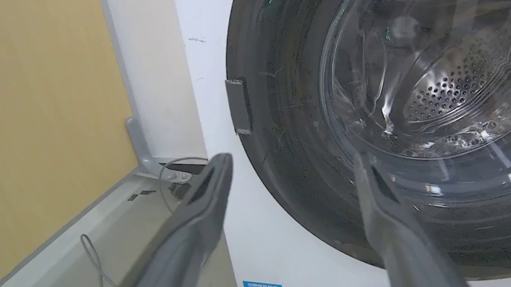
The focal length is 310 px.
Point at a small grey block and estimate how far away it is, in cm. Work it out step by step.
Pixel: (237, 107)
Endpoints: (234, 79), (244, 135)
Apparent size = sqrt((244 - 234)**2 + (135 - 79)**2) = 57 px
Actual size ~ 6.2 cm
Distance from the camera = focal length * actual size / apparent size = 310 * 6.2 / 57 = 33.7 cm
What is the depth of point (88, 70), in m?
0.846
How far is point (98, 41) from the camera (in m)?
0.866
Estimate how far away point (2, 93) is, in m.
0.638
